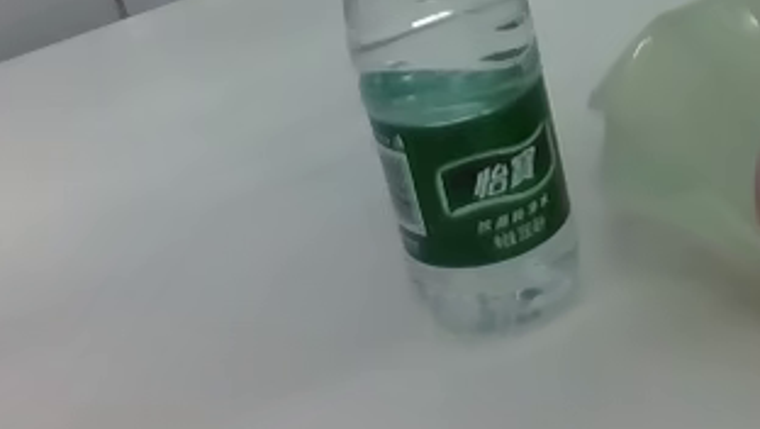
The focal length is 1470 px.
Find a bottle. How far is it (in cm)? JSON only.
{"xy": [444, 42], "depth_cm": 45.0}
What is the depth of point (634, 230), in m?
0.535
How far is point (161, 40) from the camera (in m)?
0.824
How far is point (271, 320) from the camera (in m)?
0.536
